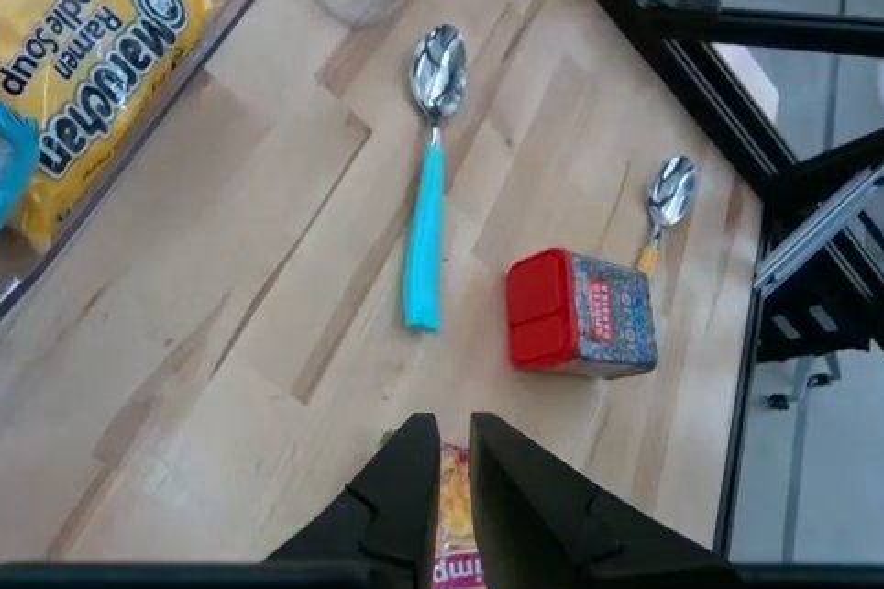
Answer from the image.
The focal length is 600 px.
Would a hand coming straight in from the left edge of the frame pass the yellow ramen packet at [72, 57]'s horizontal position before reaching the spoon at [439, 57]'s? yes
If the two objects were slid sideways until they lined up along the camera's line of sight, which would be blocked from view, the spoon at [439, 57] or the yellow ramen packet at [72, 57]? the spoon
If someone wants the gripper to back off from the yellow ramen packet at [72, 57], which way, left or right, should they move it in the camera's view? right
